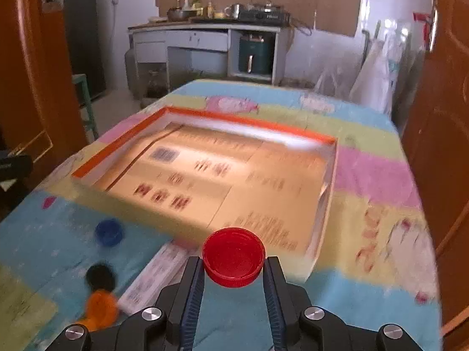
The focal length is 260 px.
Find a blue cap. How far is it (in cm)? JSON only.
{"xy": [108, 230], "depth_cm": 25.1}
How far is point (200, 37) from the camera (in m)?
1.544
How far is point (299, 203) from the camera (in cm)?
29.2
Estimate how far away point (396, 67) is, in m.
1.109
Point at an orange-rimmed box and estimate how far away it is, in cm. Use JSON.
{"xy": [189, 173], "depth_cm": 32.9}
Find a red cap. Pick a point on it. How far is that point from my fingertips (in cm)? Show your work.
Where the fingertips would meet: pixel (237, 268), depth ≈ 12.9 cm
Red cap: pixel (234, 253), depth ≈ 12.6 cm
Forward = object depth - fingertip depth = 12.6 - 12.9 = -0.3 cm
Right of the fingertips ≈ -0.2 cm
Down from the fingertips ≈ -0.9 cm
Distance = √(forward² + right² + down²) = √((-0.3)² + (-0.2)² + (-0.9)²) = 1.0 cm
